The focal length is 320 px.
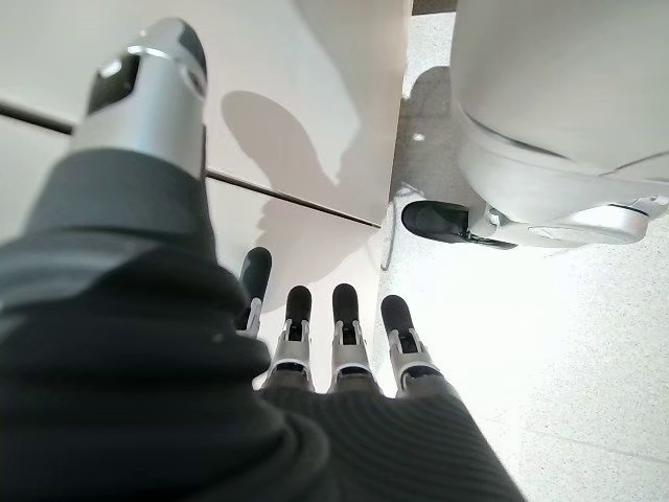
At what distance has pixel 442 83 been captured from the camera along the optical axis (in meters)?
0.522

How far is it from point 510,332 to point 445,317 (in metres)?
0.094

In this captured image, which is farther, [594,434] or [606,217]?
[594,434]

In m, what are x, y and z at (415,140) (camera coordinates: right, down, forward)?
(0.167, -0.149, 0.534)

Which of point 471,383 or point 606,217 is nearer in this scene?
point 606,217

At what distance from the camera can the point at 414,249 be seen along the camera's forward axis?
55.5 centimetres

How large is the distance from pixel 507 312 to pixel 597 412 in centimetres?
18.1

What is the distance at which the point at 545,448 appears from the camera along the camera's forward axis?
1.692 ft

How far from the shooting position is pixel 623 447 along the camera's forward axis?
0.483 meters

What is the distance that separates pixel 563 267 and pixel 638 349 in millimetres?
145

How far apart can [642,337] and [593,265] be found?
0.380 ft

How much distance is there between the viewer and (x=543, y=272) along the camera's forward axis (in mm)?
507

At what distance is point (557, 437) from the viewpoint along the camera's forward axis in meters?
0.509

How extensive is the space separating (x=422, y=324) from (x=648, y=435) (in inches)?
12.98

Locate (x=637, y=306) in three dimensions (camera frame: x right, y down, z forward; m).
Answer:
(0.458, 0.105, 0.475)

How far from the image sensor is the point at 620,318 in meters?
0.481

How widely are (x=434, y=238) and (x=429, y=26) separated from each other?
0.337 m

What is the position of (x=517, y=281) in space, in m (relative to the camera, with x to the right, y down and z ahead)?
(0.318, 0.076, 0.517)

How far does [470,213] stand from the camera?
1.622 ft

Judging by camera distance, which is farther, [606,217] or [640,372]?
[640,372]

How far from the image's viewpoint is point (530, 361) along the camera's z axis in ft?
1.692
